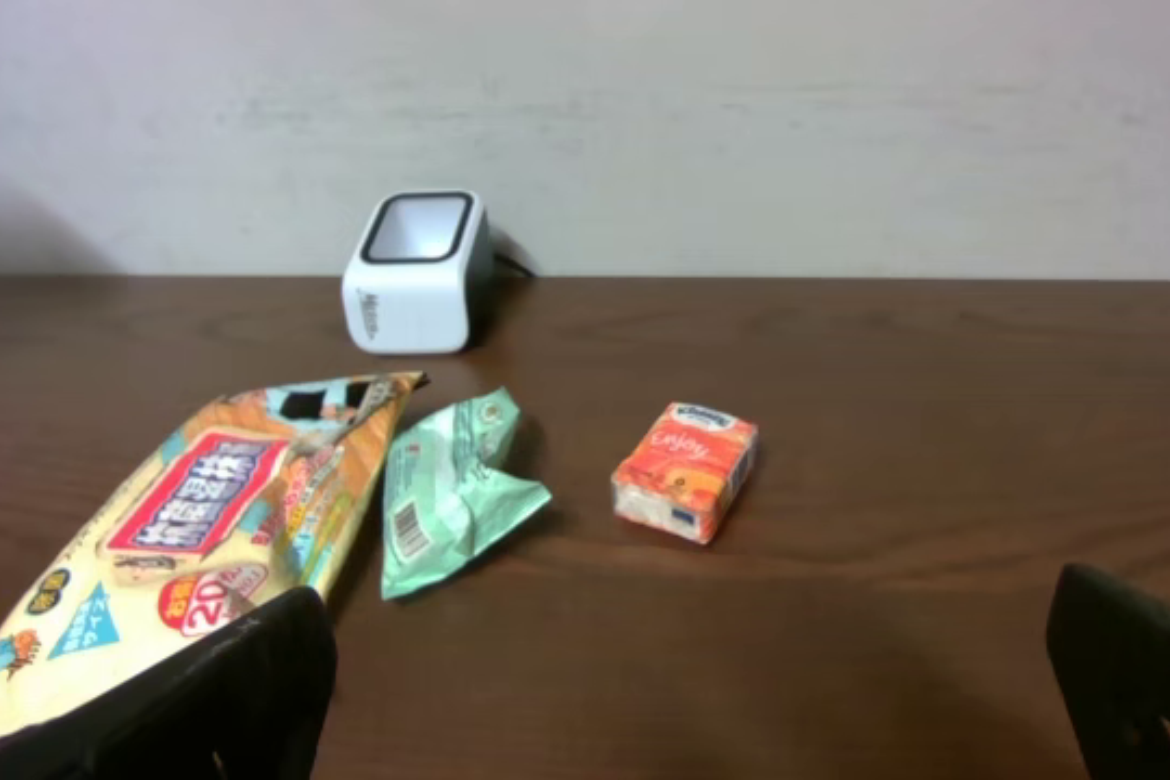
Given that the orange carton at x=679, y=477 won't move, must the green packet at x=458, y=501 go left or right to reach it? right
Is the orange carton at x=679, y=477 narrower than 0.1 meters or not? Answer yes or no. Yes
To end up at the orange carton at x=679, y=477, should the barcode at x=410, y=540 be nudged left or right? right
